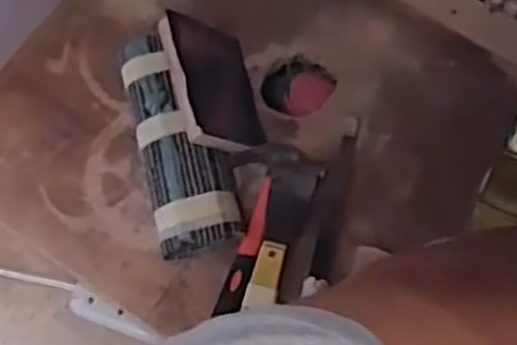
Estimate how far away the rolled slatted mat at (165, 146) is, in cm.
82.0
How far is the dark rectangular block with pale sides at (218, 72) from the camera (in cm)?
82.0
